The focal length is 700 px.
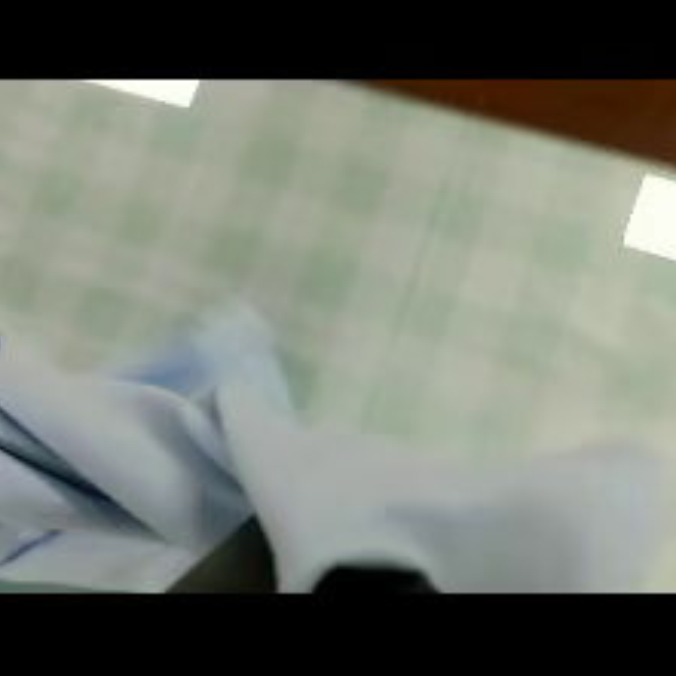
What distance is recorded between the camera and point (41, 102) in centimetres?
57.1

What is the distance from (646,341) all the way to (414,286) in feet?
0.53

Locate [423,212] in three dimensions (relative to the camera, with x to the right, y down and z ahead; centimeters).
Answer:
(6.3, -9.3, 53.2)

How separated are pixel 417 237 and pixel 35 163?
1.021 ft

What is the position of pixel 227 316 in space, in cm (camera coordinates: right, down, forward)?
(-8.1, -1.6, 51.5)

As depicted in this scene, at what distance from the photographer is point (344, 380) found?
1.646 feet

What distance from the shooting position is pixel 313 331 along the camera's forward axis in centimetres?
51.2

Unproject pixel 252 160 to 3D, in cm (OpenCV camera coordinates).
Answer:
(-6.7, -13.7, 54.8)

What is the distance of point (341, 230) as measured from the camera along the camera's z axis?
531 millimetres

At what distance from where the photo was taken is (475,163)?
541 mm

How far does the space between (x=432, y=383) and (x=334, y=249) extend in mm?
124

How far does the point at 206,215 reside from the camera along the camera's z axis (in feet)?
1.77

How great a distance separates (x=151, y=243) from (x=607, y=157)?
0.34 m

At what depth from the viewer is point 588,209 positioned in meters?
0.53

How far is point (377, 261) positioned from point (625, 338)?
0.18 m

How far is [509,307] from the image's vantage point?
20.06 inches

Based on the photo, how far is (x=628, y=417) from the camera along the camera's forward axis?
483 millimetres

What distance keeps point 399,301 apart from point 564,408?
0.14 m
